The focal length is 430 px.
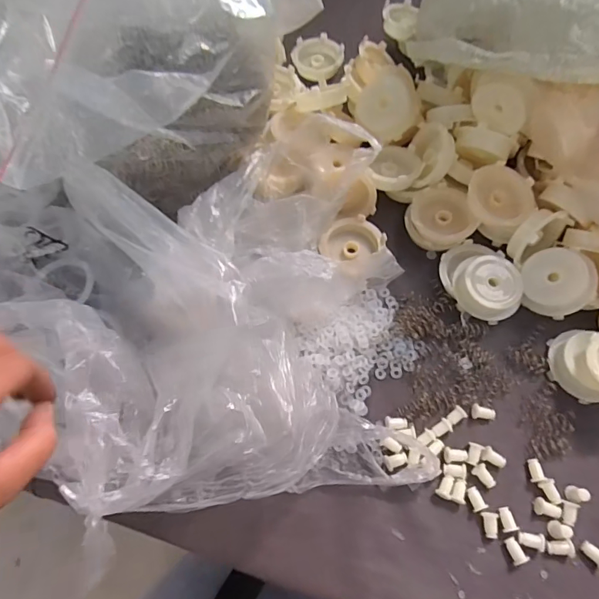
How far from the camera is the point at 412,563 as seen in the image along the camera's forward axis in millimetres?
302

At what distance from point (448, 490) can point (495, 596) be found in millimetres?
71

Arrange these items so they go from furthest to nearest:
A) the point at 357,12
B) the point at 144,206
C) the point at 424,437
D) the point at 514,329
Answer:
the point at 357,12
the point at 514,329
the point at 424,437
the point at 144,206

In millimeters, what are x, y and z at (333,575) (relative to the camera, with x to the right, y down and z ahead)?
(23, 189, 296)

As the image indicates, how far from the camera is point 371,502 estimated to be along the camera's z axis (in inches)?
12.44

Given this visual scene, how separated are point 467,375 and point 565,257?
0.405 ft

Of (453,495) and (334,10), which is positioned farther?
(334,10)

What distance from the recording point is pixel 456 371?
35.0cm

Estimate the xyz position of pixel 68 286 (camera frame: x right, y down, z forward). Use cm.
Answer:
(-20.2, -1.2, 37.7)

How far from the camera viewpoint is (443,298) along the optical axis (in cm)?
37.5

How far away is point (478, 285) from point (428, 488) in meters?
0.165

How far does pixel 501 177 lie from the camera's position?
14.87 inches

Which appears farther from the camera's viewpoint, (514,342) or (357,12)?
(357,12)

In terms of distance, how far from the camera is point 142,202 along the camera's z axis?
0.301 metres

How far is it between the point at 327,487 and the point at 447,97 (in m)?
0.369

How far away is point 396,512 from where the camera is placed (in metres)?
0.314

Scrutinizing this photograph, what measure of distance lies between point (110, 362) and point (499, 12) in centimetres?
37.1

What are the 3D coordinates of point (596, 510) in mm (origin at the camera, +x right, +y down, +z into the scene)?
(217, 154, 314)

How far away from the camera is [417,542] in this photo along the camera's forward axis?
0.308m

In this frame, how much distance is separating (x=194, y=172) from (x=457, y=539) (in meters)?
0.334

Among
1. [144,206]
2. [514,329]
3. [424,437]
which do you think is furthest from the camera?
[514,329]

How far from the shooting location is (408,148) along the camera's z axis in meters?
0.410

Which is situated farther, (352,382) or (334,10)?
(334,10)
